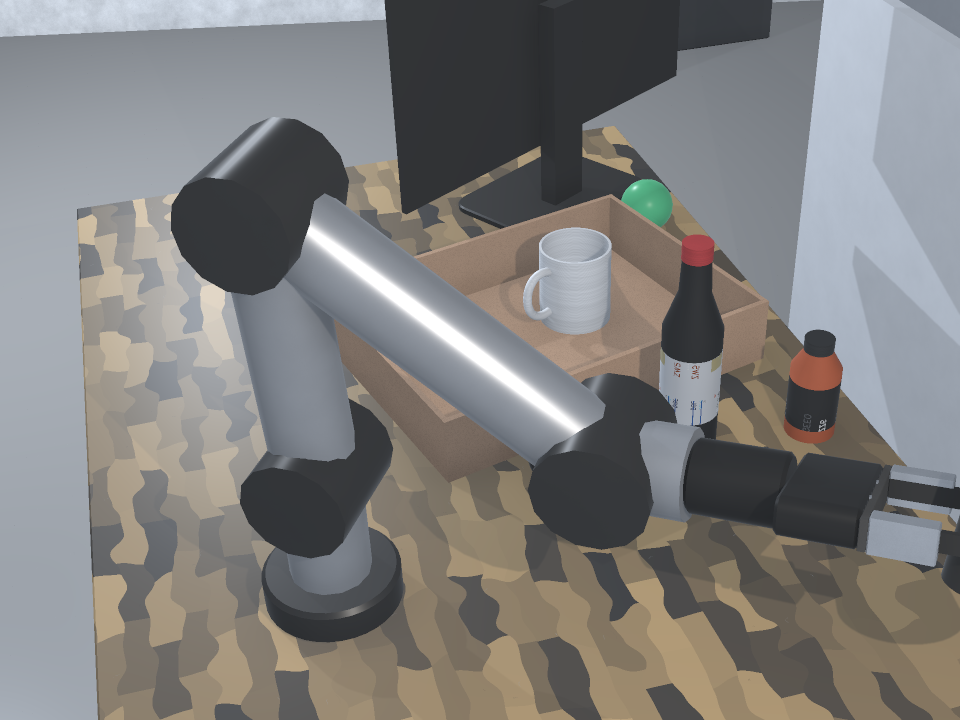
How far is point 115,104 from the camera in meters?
3.86

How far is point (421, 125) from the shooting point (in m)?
1.56

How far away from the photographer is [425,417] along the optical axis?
1322mm

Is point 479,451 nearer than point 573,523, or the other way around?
point 573,523

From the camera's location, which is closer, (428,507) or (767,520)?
(767,520)

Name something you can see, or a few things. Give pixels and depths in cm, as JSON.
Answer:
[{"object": "bottle", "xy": [813, 389], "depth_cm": 131.4}, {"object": "ball", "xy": [649, 200], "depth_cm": 168.0}]

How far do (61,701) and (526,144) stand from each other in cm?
109.3

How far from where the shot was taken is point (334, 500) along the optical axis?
105.7 cm

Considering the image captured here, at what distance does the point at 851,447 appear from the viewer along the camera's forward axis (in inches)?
52.90

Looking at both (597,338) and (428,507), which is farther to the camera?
(597,338)

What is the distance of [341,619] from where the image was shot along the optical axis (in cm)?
113.4

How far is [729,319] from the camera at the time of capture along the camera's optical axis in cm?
141.8

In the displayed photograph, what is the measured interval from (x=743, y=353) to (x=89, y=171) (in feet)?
8.15

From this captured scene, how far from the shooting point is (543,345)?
59.52 inches

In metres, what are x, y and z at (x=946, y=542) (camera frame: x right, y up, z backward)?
(0.314, -0.123, -0.894)

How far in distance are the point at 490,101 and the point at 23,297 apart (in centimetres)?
171.3

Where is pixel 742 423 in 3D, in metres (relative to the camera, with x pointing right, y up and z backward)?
(0.273, -0.066, -1.383)

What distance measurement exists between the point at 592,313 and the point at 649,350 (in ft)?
0.50
